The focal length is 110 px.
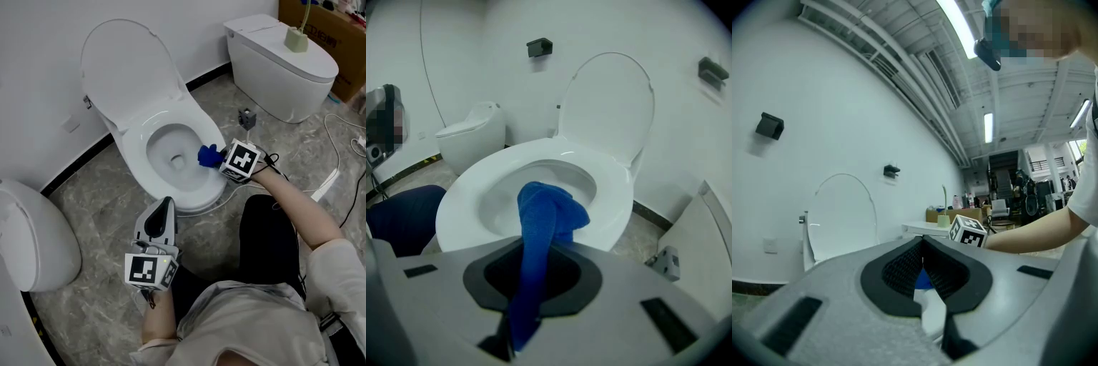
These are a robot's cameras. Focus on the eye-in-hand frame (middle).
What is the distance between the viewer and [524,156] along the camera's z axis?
315 mm

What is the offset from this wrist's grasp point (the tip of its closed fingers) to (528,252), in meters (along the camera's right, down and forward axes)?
(0.004, 0.005, -0.024)

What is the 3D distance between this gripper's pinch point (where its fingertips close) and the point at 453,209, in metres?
0.124

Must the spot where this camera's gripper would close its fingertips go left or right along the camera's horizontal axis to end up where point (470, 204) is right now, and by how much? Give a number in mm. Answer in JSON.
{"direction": "left", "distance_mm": 107}

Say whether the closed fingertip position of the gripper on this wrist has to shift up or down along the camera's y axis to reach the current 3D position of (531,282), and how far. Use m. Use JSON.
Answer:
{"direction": "down", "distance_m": 0.036}

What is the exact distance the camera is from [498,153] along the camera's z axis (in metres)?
0.273

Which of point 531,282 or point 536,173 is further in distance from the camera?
point 536,173

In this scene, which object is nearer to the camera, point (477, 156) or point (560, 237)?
point (560, 237)

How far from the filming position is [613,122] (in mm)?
333

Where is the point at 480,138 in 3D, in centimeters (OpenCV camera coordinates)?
(-53.8, -36.3, 72.1)

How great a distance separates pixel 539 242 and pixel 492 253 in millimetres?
37

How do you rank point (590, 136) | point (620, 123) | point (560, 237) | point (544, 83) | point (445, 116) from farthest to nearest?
point (445, 116), point (544, 83), point (590, 136), point (620, 123), point (560, 237)

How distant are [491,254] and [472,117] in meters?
1.263

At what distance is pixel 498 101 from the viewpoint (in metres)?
1.009

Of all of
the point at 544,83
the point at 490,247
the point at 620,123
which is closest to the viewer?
the point at 490,247

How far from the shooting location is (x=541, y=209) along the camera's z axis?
3.49 inches

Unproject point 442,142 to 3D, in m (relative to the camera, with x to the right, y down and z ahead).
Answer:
(-0.771, -0.304, 0.537)

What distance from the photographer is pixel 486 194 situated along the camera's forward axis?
194mm

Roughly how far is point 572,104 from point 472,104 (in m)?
1.440

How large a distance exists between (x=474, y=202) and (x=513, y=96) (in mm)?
1185

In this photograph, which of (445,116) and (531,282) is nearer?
(531,282)

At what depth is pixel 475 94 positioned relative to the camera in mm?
968

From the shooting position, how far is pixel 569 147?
0.390m

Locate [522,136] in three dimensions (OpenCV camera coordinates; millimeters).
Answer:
(-278, -503, 1070)

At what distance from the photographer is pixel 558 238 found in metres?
0.095

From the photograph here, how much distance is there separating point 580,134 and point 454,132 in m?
0.822

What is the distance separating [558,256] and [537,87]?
1.077m
